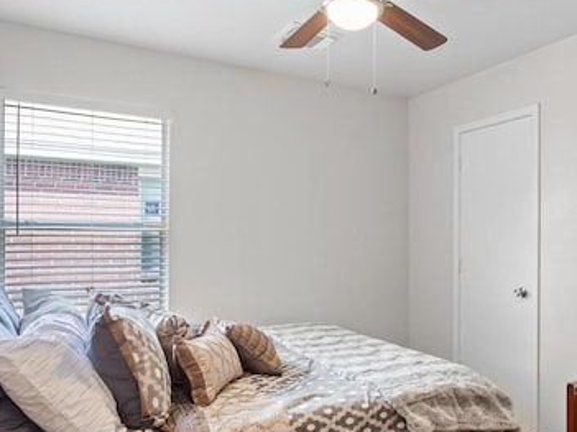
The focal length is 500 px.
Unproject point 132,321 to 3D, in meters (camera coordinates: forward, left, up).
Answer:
(1.93, 0.57, -0.39)

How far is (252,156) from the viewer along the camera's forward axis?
12.6ft

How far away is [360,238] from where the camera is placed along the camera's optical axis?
425 centimetres

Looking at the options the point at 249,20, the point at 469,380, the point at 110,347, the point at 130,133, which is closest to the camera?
the point at 110,347

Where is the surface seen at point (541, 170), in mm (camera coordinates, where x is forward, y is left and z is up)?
(3177, -1702, 310)

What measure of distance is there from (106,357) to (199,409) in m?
0.42

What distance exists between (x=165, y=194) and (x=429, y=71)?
216cm

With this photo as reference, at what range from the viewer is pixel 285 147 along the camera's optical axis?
13.0ft

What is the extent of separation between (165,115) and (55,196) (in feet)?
2.87

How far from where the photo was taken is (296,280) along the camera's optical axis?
3962mm

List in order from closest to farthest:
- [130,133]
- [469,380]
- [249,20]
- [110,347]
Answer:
[110,347], [469,380], [249,20], [130,133]

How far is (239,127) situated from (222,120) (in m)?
0.13

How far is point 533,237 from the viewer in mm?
3230

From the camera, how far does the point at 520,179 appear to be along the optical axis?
3.34m

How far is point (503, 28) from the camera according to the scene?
2.89 meters

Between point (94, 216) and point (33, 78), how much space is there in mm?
907

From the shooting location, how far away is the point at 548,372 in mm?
3074

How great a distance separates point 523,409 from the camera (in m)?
3.24

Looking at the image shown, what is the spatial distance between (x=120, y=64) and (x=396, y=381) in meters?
2.67

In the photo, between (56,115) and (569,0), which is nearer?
(569,0)

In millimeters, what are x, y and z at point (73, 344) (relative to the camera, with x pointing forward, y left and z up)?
(1778, 725, -439)

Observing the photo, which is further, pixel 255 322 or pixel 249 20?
pixel 255 322

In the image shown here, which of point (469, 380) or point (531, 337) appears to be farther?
point (531, 337)
